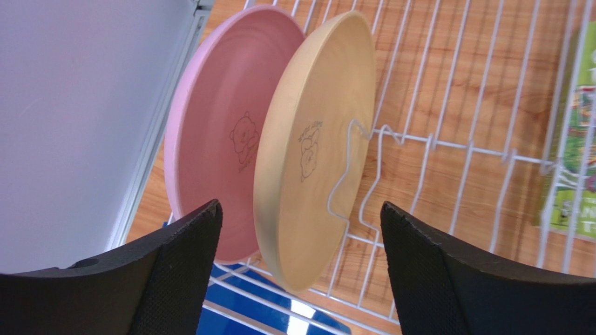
**Question:** If the green book at (574, 141) had to be moved to sit on the centre marker, should it go left or right?
A. right B. left
**Answer:** B

**Question:** Someone facing the camera is told to glance toward the green book at (574, 141). With 12 o'clock straight ahead, should they glance nearer 3 o'clock or 9 o'clock?
A. 9 o'clock B. 3 o'clock
**Answer:** A

